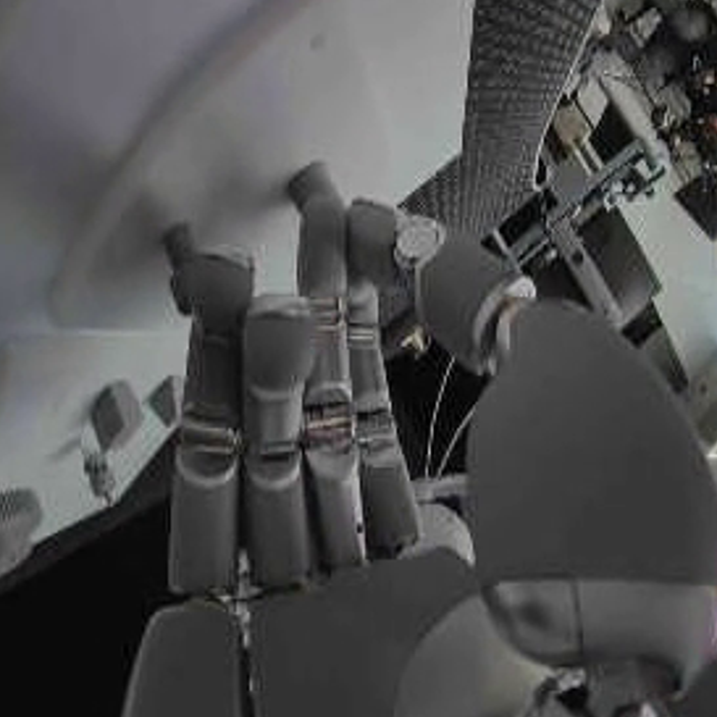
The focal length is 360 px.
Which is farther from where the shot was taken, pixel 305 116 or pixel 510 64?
pixel 510 64

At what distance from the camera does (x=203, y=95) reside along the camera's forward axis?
0.072 metres

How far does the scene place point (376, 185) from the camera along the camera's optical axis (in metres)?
0.168

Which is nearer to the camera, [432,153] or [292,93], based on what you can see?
[292,93]

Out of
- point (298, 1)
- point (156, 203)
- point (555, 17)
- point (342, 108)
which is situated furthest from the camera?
point (555, 17)

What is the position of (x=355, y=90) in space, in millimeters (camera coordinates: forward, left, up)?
(103, 3, 70)

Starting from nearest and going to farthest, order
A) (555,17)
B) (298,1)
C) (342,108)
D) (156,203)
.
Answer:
(298,1)
(156,203)
(342,108)
(555,17)

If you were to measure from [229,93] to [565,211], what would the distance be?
3.646 feet

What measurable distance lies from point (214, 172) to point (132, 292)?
0.045m

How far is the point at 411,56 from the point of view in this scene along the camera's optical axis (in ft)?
0.338

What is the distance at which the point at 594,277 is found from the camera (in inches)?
36.89

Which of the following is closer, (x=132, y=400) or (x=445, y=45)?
(x=445, y=45)

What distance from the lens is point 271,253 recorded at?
15.3cm

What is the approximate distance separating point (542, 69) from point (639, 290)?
1106mm

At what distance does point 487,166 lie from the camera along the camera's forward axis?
0.874 ft

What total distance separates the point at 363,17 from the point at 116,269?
0.092 m

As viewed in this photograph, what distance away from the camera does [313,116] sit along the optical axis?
10.2 cm

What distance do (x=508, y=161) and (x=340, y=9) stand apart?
267 mm

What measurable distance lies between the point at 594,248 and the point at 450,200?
100.9 cm

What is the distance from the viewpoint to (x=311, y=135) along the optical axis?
0.109 meters

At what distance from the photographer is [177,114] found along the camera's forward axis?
0.234 ft

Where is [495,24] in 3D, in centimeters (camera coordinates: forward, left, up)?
(11.7, -5.3, 11.6)

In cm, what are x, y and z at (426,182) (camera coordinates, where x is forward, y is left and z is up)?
(21.8, -4.3, 9.3)
